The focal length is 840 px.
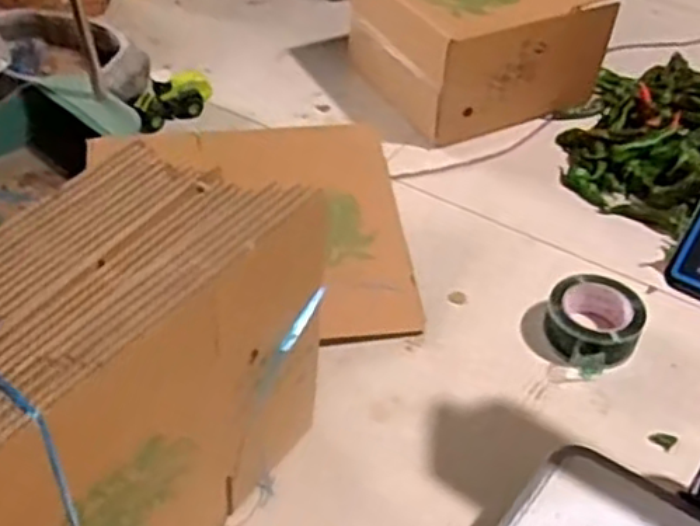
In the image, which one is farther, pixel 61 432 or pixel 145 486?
pixel 145 486

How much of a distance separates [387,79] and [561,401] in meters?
0.664

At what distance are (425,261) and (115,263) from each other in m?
0.551

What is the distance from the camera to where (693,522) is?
75.5 centimetres

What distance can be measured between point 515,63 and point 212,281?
77.0 centimetres

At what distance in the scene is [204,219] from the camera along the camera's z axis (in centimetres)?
67.0

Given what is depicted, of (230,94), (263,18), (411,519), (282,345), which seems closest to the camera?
(282,345)

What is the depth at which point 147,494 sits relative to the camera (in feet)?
2.187

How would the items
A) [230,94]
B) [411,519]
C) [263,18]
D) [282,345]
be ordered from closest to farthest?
[282,345]
[411,519]
[230,94]
[263,18]

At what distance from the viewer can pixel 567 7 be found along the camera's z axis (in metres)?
1.244

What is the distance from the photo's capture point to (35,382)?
53.6 centimetres

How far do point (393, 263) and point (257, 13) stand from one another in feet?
2.570

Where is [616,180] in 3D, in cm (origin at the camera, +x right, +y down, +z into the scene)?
(38.2, -11.8, 121.2)

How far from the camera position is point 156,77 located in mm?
1422

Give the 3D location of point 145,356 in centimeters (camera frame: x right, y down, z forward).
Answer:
(-14.6, 6.7, 58.9)

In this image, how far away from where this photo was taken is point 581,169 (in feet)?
4.049

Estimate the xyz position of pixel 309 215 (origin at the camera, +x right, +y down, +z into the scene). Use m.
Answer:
(-0.034, -0.039, 0.696)

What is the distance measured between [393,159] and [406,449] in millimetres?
517

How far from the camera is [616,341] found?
0.987 m

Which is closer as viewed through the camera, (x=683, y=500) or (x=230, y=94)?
(x=683, y=500)

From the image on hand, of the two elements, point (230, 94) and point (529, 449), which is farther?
point (230, 94)

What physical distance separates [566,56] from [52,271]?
2.971 feet

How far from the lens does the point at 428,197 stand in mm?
1203
